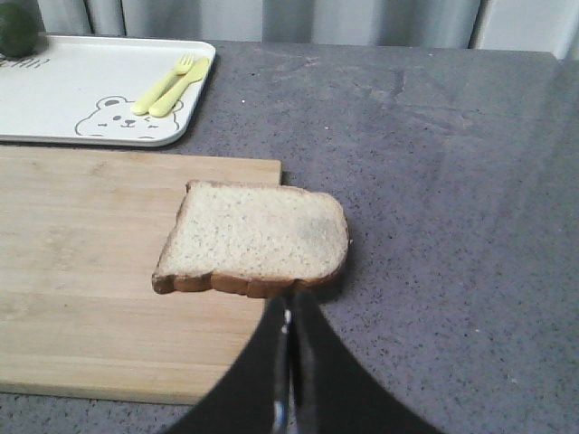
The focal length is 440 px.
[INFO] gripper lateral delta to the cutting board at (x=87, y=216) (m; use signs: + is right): -0.173
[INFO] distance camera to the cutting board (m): 0.377
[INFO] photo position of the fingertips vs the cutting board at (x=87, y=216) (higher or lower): lower
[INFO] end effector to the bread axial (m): 0.209
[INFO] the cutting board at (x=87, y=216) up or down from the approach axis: down
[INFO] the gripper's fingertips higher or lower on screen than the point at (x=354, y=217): lower
